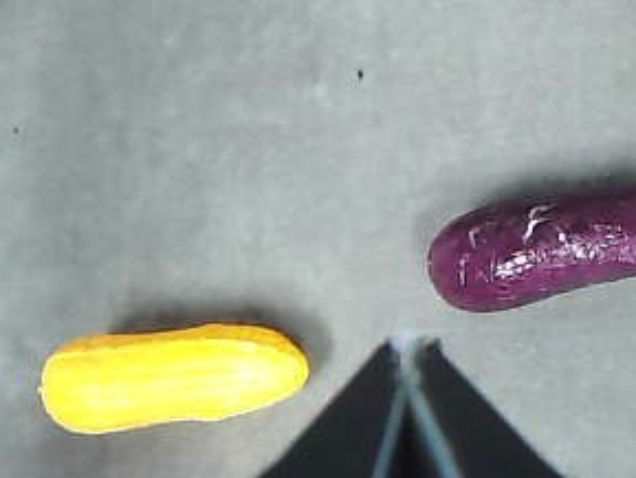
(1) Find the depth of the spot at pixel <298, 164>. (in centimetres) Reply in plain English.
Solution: From the viewpoint of this photo, the spot at pixel <298, 164> is 47.4 centimetres away.
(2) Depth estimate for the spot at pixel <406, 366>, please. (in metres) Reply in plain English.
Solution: From where the picture was taken, the spot at pixel <406, 366> is about 0.121 metres away.
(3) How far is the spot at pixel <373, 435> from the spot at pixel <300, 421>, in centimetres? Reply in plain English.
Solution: The 3D distance between the spot at pixel <373, 435> and the spot at pixel <300, 421> comes to 36.5 centimetres.
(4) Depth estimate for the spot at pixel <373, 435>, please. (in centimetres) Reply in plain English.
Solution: Measured from the camera, the spot at pixel <373, 435> is 10.2 centimetres away.
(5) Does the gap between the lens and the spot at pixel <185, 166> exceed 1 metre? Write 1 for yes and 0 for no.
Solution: 0
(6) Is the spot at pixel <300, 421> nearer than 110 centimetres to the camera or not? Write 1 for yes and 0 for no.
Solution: 1
